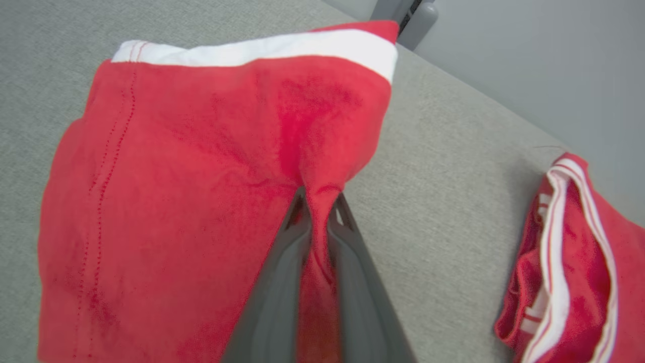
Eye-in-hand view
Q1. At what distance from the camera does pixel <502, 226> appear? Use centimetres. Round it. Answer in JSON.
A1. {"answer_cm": 20}

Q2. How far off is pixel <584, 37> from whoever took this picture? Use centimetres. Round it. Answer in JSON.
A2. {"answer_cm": 34}

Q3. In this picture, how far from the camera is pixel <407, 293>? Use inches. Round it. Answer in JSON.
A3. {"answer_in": 7}

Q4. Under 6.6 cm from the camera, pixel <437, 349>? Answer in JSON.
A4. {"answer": false}

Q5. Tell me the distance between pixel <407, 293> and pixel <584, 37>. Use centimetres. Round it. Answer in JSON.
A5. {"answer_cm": 48}

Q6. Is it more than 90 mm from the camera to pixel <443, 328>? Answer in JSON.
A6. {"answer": true}

